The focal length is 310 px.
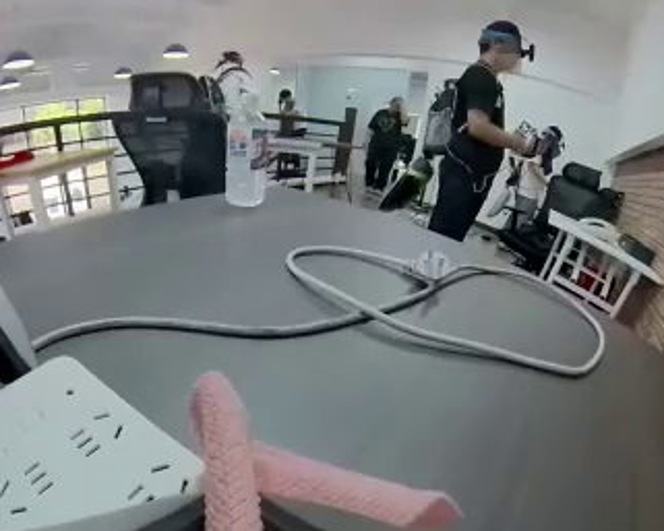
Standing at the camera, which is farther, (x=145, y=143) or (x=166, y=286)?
(x=145, y=143)

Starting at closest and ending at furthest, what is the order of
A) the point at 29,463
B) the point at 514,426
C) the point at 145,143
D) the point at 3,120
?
the point at 29,463, the point at 514,426, the point at 145,143, the point at 3,120

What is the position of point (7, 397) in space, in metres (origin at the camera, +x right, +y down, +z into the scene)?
(-0.162, 0.061, 0.091)

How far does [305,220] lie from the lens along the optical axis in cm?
55.5

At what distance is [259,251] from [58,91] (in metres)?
5.723

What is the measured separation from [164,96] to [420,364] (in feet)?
4.470

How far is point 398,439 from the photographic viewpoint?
0.574 ft

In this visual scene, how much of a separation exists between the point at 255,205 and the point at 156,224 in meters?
0.207

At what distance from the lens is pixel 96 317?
0.210m

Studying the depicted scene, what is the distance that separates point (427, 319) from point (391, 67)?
6.007 m

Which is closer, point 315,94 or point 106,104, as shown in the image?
point 106,104

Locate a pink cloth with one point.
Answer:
(234,494)

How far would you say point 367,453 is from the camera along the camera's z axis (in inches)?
6.29

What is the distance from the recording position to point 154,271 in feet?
0.981

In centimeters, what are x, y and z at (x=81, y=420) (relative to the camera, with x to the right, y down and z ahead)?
(-11.2, 6.8, 9.8)

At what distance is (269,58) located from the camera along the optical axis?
5.202 metres

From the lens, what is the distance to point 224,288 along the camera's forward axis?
295 millimetres

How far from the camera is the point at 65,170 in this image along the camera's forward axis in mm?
1194
